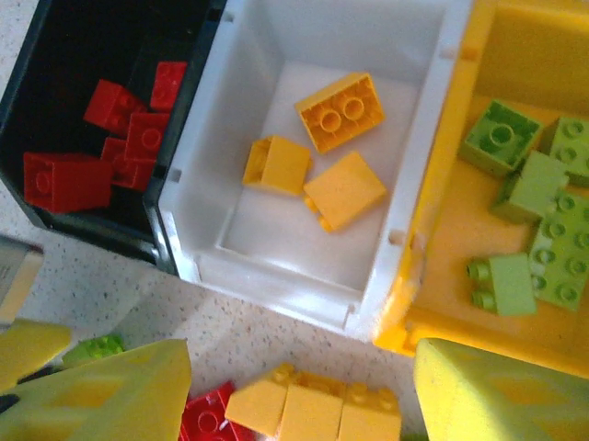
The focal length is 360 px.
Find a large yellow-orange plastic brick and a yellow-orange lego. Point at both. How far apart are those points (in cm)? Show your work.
Large yellow-orange plastic brick: pixel (279, 163), depth ≈ 22.3 cm
Yellow-orange lego: pixel (344, 109), depth ≈ 22.1 cm
Gap in the image plane ≈ 5.2 cm
Depth gap = 22.3 − 22.1 = 0.2 cm
Distance = √(gap in the image plane² + depth gap²) = √(5.2² + 0.2²) = 5.2 cm
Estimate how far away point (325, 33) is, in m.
0.216
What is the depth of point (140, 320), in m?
0.261
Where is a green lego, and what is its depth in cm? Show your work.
Position in the image: (502, 138)
Opposite edges: (474, 125), (526, 154)
Size in the image = √((526 − 474)² + (154 − 125)²) = 60 px
Actual size ≈ 3.3 cm
Depth = focal length × actual size ÷ size in the image = 360 × 3.3 ÷ 60 = 19.8 cm
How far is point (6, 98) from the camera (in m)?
0.210
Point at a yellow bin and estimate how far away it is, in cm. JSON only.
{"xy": [525, 50], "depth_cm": 18.0}
